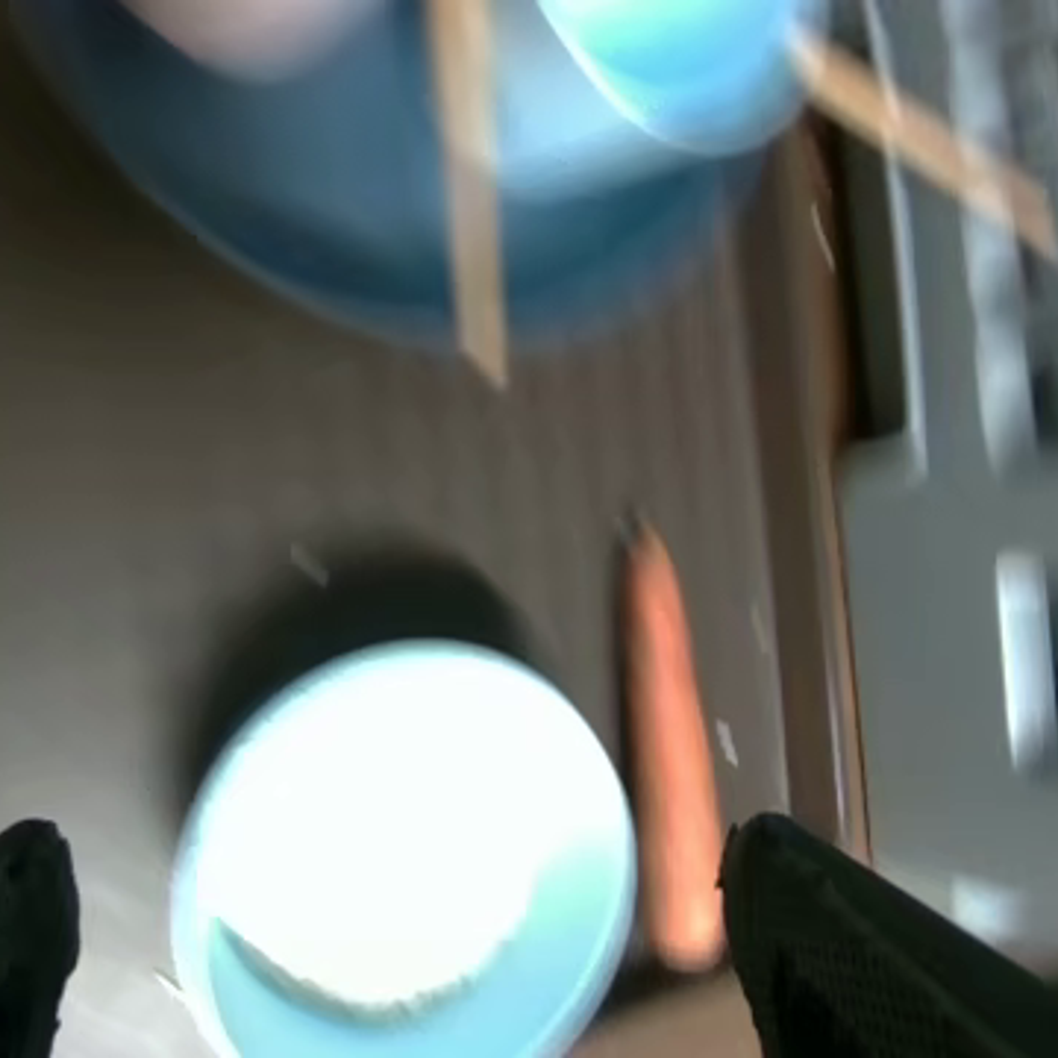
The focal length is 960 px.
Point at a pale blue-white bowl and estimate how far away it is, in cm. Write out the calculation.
Location: (518, 1012)
Endpoints: (180, 849), (633, 849)
Apparent size = 633 - 180 = 453 px
Real size ≈ 13.8 cm
Distance = focal length × real size / apparent size = 960 × 13.8 / 453 = 29.2 cm
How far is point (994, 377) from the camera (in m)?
0.285
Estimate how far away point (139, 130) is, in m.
0.248
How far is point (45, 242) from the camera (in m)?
0.243
